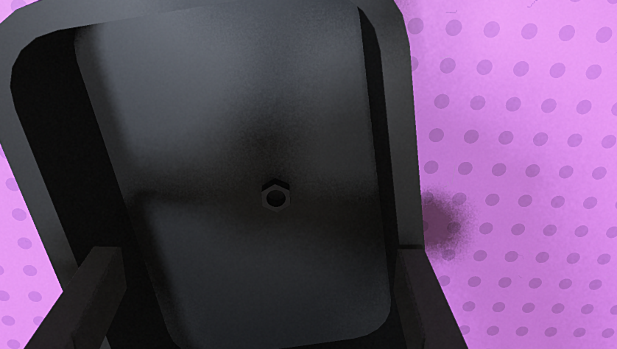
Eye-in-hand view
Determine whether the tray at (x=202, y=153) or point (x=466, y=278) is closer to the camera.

tray at (x=202, y=153)

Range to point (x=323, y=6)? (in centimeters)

17.4

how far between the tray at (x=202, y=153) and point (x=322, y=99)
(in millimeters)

45

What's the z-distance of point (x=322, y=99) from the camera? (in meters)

0.187

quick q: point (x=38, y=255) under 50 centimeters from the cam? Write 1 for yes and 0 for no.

1

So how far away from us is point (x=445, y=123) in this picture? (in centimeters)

19.5

